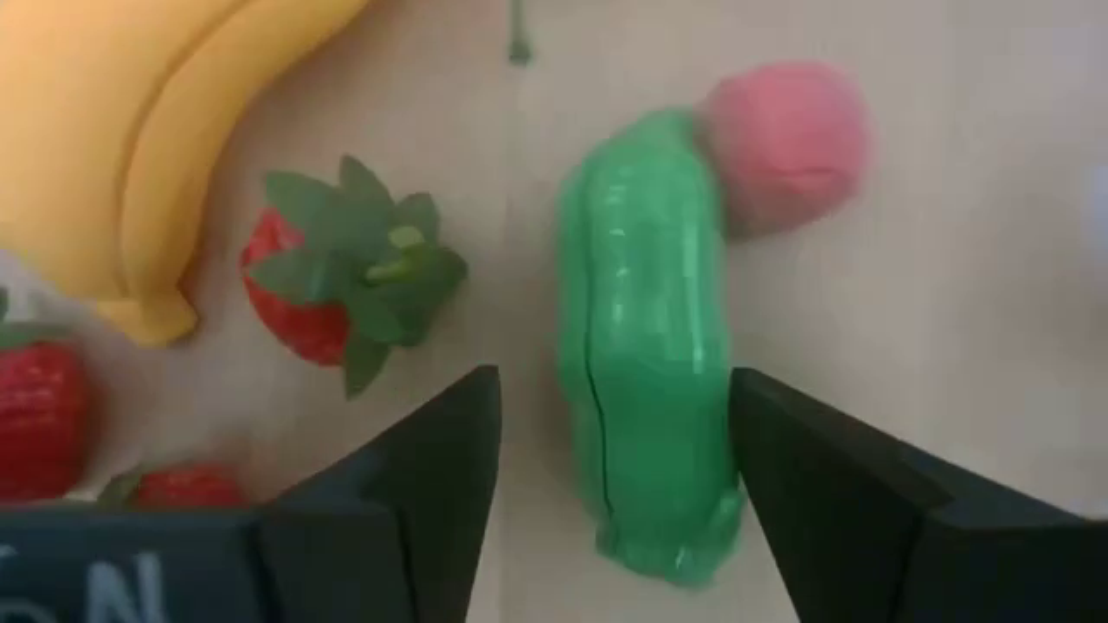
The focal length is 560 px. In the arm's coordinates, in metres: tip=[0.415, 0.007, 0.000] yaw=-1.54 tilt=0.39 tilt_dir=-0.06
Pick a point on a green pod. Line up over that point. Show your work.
Green pod: pixel (644, 364)
Going straight down, the gripper lands at: (606, 405)
Error right in the image ≈ 0.004 m
Error up in the image ≈ 0.009 m
Image right, in the arm's axes = (cos(yaw), sin(yaw)) = (cos(-1.54), sin(-1.54)) = (0.031, -1.000)
Image up, in the arm's axes = (-sin(yaw), cos(yaw)) = (1.000, 0.031)
Move = error right × image right + error up × image up = 0.004 × (0.031, -1.000) + 0.009 × (1.000, 0.031) = (0.009, -0.004) m
Goal = tip + move = (0.415, 0.007) + (0.009, -0.004) = (0.424, 0.003) m
Length of the move = √(0.009² + (-0.004)²) = 0.010 m
Lined up before moving (within 0.02 m)? 0.010 < 0.02, so yes
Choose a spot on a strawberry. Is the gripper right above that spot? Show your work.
Strawberry: pixel (352, 276)
Going straight down, the gripper lands at: (606, 405)
Error right in the image ≈ -0.043 m
Error up in the image ≈ 0.023 m
Image right, in the arm's axes = (cos(yaw), sin(yaw)) = (cos(-1.54), sin(-1.54)) = (0.031, -1.000)
Image up, in the arm's axes = (-sin(yaw), cos(yaw)) = (1.000, 0.031)
Move = error right × image right + error up × image up = -0.043 × (0.031, -1.000) + 0.023 × (1.000, 0.031) = (0.022, 0.044) m
Goal = tip + move = (0.415, 0.007) + (0.022, 0.044) = (0.437, 0.051) m
Length of the move = √(0.022² + 0.044²) = 0.049 m
Lined up (within 0.02 m)? 0.049 ≥ 0.02, so no
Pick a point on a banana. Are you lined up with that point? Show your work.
Banana: pixel (135, 75)
Going straight down, the gripper lands at: (606, 405)
Error right in the image ≈ -0.076 m
Error up in the image ≈ 0.054 m
Image right, in the arm's axes = (cos(yaw), sin(yaw)) = (cos(-1.54), sin(-1.54)) = (0.031, -1.000)
Image up, in the arm's axes = (-sin(yaw), cos(yaw)) = (1.000, 0.031)
Move = error right × image right + error up × image up = -0.076 × (0.031, -1.000) + 0.054 × (1.000, 0.031) = (0.052, 0.078) m
Goal = tip + move = (0.415, 0.007) + (0.052, 0.078) = (0.467, 0.085) m
Length of the move = √(0.052² + 0.078²) = 0.094 m
Lined up (within 0.02 m)? 0.094 ≥ 0.02, so no
